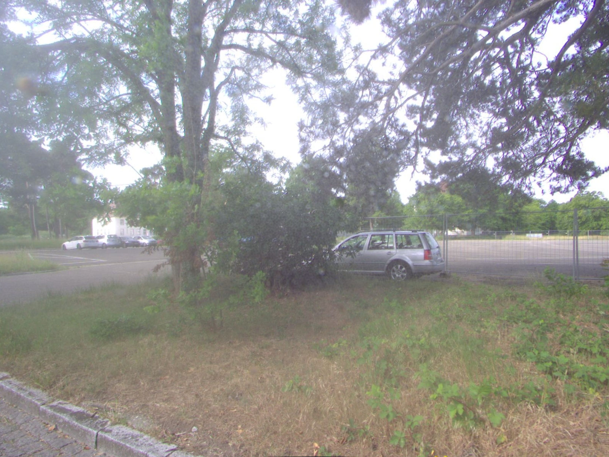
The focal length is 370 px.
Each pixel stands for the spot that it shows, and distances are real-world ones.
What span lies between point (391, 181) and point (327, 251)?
2506 millimetres

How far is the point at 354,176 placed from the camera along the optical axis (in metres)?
7.97

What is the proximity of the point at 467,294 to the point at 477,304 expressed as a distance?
1.21 meters

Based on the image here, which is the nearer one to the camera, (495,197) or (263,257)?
(263,257)

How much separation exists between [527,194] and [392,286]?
620cm

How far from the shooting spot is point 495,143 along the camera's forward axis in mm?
10351

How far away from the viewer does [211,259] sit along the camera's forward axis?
15.6 feet

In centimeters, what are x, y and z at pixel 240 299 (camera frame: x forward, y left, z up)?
(754, 128, -137)

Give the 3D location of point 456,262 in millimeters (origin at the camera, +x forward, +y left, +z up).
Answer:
(17877, -7316, -1574)

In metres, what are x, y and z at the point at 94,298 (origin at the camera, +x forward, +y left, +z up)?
(7.50, 4.20, -1.33)

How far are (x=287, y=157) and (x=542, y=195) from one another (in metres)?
7.73

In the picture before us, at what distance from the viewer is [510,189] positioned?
11.0 m

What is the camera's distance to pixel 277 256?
7.51m

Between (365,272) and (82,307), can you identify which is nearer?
(82,307)

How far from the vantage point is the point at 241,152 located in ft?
36.4

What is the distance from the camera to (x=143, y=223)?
396 centimetres

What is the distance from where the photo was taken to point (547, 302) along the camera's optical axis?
6.22m

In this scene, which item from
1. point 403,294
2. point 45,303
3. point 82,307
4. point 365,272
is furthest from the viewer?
point 365,272

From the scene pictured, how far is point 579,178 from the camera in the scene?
986cm

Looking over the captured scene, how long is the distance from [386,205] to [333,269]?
1.92 m

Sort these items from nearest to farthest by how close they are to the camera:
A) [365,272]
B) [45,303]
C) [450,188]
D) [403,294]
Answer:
[45,303] < [403,294] < [365,272] < [450,188]

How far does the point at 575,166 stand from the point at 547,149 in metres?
0.83

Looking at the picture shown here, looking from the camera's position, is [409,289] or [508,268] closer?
[409,289]
